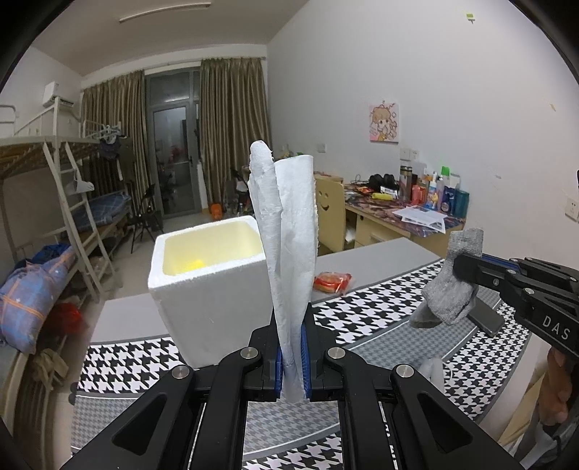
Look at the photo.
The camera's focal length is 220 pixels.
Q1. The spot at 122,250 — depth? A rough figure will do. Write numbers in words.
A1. Two hundred forty centimetres.

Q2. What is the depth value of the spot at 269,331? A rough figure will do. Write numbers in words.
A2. Nine centimetres.

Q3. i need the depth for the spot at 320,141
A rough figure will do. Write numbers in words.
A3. Two hundred seventeen centimetres.

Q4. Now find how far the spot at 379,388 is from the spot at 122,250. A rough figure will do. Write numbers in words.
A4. Three hundred thirty centimetres.

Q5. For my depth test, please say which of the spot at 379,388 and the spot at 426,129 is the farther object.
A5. The spot at 426,129.

